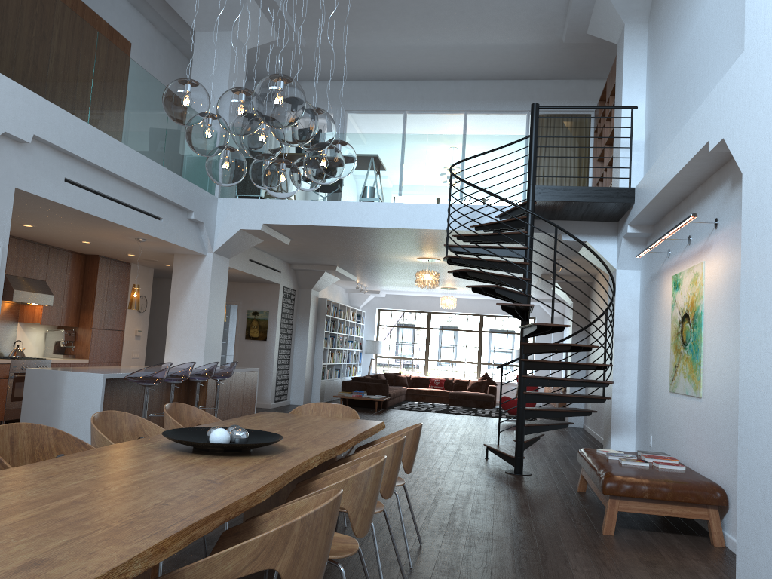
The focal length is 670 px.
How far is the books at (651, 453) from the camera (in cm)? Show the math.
Endpoints: (636, 453), (670, 455)
Actual size ≈ 32.3 cm
Apparent size = √((670 − 636)² + (455 − 453)²) = 34 px
Depth = focal length × actual size / apparent size = 670 × 32.3 / 34 = 636.5 cm
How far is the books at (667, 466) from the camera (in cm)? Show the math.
Endpoints: (652, 464), (686, 468)
Actual size ≈ 29.3 cm
Apparent size = √((686 − 652)² + (468 − 464)²) = 34 px
Depth = focal length × actual size / apparent size = 670 × 29.3 / 34 = 577.4 cm
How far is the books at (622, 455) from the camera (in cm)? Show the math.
Endpoints: (606, 456), (636, 455)
Actual size ≈ 27.3 cm
Apparent size = √((636 − 606)² + (456 − 455)²) = 30 px
Depth = focal length × actual size / apparent size = 670 × 27.3 / 30 = 609.7 cm
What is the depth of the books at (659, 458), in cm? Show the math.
Endpoints: (640, 457), (678, 460)
Actual size ≈ 34.4 cm
Apparent size = √((678 − 640)² + (460 − 457)²) = 38 px
Depth = focal length × actual size / apparent size = 670 × 34.4 / 38 = 606.5 cm
